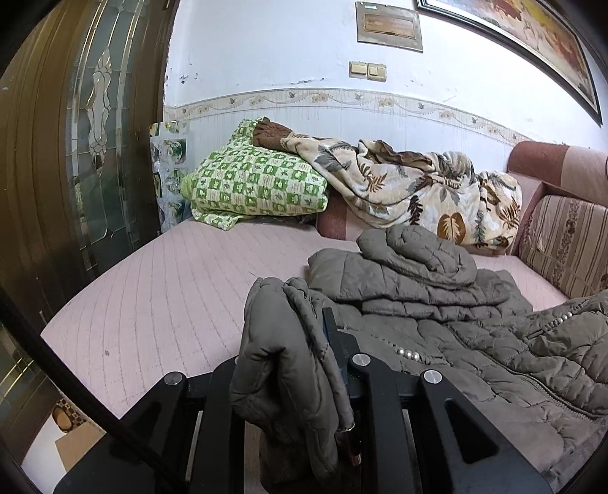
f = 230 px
In the depth comparison of pixel (149, 360) and pixel (478, 176), the closer one is pixel (149, 360).
The distance separating pixel (224, 234) and pixel (422, 284) is roughly 58.5 cm.
The distance of pixel (427, 118) from pixel (340, 108) is about 41.0 cm.
From the look of it, pixel (340, 108) is 89.2 cm from the camera.
Pixel (243, 213) lies at roughly 78.0 cm from the camera.
Pixel (422, 284) is at a depth of 38.2 cm.
The image puts pixel (427, 118) at a depth of 83.7 cm.
